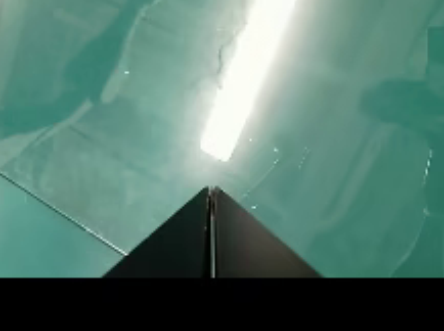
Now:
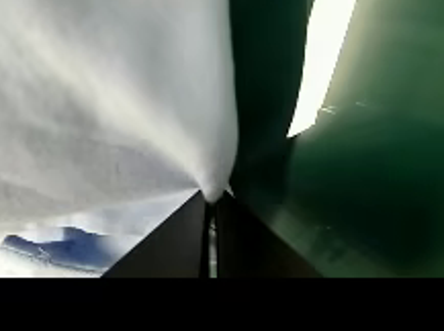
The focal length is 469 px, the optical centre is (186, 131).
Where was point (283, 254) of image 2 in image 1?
on the gripper
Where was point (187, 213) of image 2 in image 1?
on the gripper
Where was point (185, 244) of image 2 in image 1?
on the gripper
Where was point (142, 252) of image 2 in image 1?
on the gripper
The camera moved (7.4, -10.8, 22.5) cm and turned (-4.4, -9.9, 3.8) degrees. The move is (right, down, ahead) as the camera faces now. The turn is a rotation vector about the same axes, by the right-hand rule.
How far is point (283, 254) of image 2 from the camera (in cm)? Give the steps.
In image 1: it moves with the camera, so can't triangulate
Depth ≈ 11.6 cm
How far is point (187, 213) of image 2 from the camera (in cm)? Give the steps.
In image 1: it moves with the camera, so can't triangulate
Depth ≈ 14.2 cm
